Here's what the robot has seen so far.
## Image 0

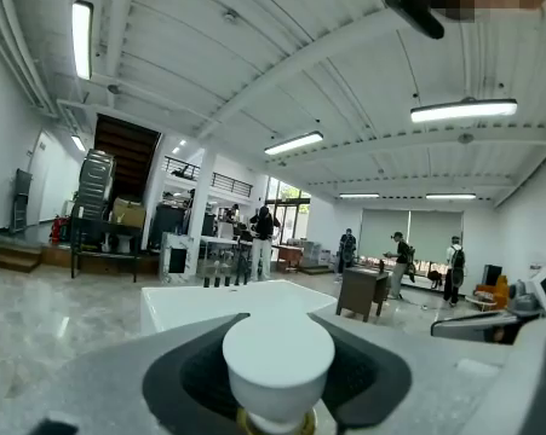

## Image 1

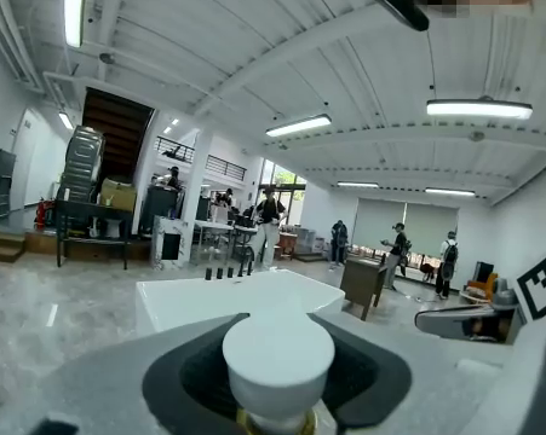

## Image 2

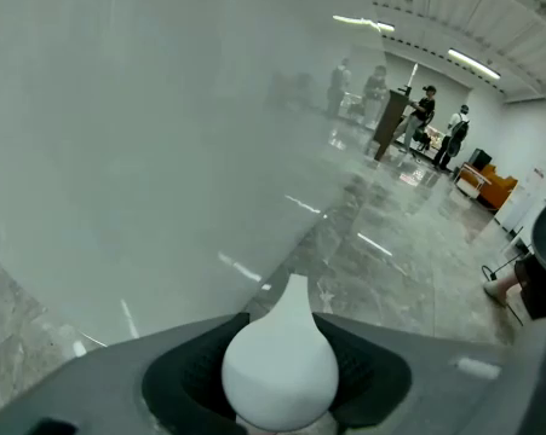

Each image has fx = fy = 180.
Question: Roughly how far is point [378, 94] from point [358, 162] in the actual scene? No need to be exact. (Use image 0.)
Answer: I get 210 cm.

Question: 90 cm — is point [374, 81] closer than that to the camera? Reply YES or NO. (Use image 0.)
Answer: NO

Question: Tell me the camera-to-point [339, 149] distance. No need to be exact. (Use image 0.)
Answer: The camera is 323 cm from point [339, 149].

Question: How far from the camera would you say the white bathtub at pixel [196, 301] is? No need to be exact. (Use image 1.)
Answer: Its depth is about 94 cm.

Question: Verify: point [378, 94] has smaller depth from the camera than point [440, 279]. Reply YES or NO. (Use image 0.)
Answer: YES

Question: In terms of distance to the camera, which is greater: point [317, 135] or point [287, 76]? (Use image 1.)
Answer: Point [317, 135], by depth.

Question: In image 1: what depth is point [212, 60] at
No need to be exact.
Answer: 186 cm.

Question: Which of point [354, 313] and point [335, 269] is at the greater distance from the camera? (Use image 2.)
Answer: point [335, 269]

